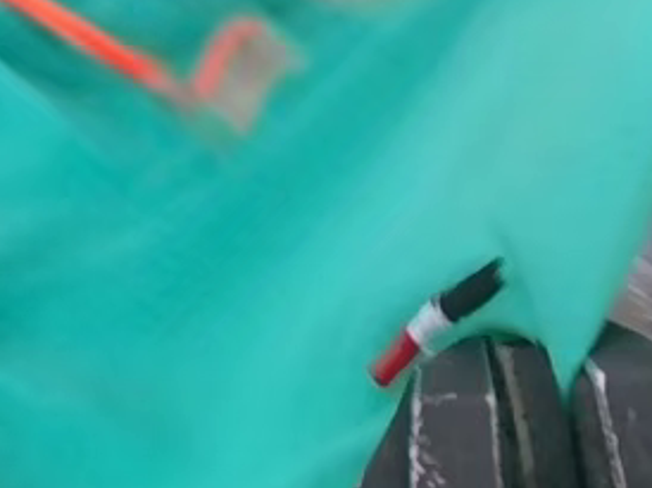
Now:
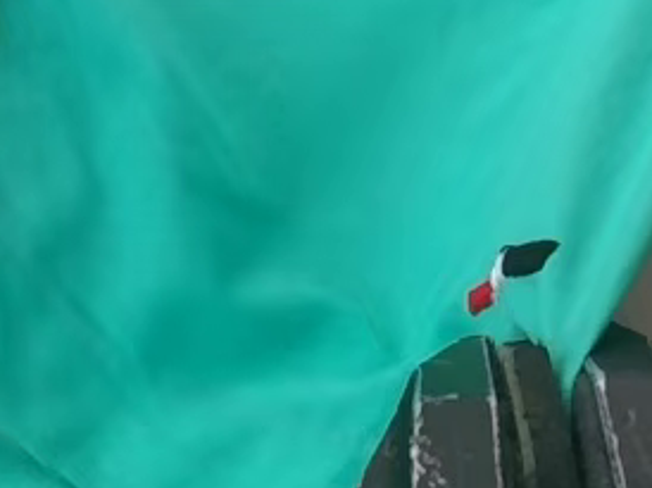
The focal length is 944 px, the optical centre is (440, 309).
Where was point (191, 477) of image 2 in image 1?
out of view
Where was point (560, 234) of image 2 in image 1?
moved
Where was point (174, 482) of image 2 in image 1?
out of view
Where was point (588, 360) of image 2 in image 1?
on the gripper
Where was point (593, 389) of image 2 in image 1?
on the gripper
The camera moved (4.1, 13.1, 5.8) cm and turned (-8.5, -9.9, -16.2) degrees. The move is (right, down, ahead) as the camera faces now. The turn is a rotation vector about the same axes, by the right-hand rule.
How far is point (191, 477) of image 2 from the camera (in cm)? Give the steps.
In image 1: out of view, so can't triangulate
Estimated depth ≈ 12.7 cm
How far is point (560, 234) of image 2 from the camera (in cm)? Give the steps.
In image 1: it moved, so can't triangulate
Estimated depth ≈ 8.8 cm
